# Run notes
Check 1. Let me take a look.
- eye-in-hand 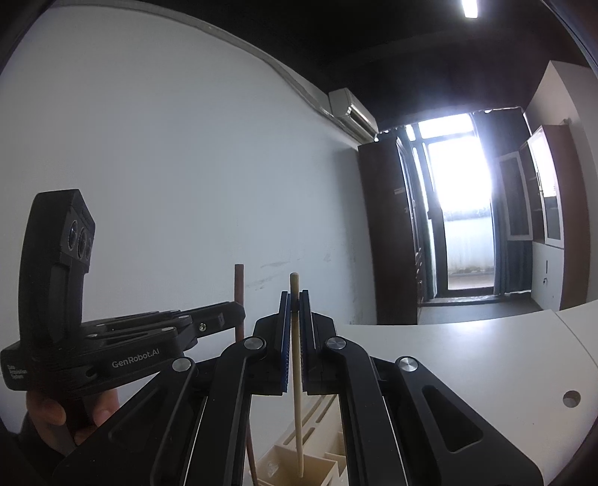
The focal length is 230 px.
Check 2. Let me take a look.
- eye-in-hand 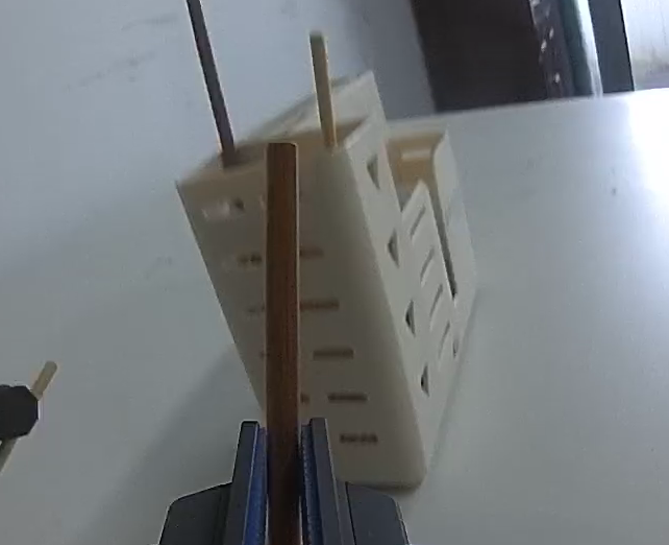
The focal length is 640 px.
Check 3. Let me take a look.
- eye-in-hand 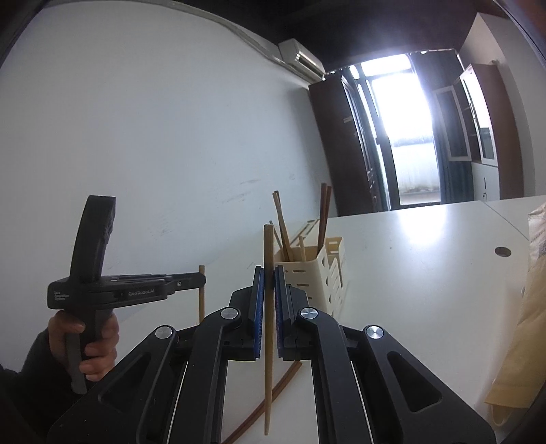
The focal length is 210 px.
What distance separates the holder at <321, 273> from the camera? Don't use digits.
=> Twenty-eight centimetres.
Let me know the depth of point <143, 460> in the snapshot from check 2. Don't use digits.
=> Thirty-six centimetres.
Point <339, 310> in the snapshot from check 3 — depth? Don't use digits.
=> Thirty-six centimetres.
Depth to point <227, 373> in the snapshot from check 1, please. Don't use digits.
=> Six centimetres.
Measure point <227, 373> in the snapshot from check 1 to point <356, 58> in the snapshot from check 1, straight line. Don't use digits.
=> Two hundred fifty-seven centimetres.
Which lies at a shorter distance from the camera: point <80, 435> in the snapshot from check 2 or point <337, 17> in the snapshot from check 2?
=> Point <80, 435> in the snapshot from check 2.
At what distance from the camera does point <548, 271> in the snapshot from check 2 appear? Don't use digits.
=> Forty-four centimetres.
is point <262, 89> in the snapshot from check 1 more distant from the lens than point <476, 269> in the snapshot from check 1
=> No.
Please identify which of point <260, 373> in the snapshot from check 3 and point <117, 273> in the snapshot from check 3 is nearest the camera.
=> Point <260, 373> in the snapshot from check 3.
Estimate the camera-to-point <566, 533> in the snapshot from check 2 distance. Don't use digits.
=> Twenty-four centimetres.
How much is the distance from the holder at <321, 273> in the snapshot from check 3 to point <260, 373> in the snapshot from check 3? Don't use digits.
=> Nineteen centimetres.
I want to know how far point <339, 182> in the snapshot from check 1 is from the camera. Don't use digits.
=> One hundred seventy-six centimetres.
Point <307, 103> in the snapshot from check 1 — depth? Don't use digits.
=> One hundred fifty-one centimetres.
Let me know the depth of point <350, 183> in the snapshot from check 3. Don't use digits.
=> Two hundred nineteen centimetres.
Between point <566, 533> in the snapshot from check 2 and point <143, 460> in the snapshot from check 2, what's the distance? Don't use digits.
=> Twenty-four centimetres.
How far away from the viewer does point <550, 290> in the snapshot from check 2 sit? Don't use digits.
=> Forty-one centimetres.
